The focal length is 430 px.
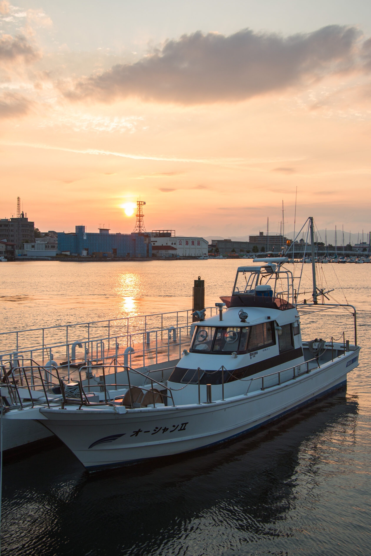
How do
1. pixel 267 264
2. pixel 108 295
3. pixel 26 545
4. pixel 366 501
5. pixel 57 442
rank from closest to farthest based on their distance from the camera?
pixel 26 545, pixel 366 501, pixel 57 442, pixel 267 264, pixel 108 295

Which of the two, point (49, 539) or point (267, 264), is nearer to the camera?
point (49, 539)

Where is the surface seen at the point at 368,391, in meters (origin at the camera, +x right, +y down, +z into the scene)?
(7.71, 4.79, 17.91)

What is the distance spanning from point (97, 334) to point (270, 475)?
21.5 meters

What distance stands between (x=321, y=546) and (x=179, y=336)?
37.0ft

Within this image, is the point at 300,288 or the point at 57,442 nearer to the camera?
the point at 57,442

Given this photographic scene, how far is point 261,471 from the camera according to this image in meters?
11.1

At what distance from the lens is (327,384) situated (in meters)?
16.6

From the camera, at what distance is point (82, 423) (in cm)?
964

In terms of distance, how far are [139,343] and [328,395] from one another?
834 cm

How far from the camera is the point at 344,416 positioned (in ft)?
49.8

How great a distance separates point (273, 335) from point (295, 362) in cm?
181

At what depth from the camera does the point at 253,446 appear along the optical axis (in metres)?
12.4

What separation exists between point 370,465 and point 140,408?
21.5 feet

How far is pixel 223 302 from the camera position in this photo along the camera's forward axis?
16188 mm

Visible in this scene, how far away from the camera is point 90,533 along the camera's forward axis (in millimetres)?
8500

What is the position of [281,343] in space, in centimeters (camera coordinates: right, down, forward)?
(317, 217, 1405)

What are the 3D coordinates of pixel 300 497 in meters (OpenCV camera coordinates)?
(2.70, 5.15, 9.99)

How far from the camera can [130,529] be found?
8609 millimetres

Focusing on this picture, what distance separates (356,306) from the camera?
4572 cm

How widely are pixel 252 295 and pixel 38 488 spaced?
27.6 ft

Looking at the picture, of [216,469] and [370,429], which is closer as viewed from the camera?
[216,469]

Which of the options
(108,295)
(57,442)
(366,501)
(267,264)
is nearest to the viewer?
(366,501)
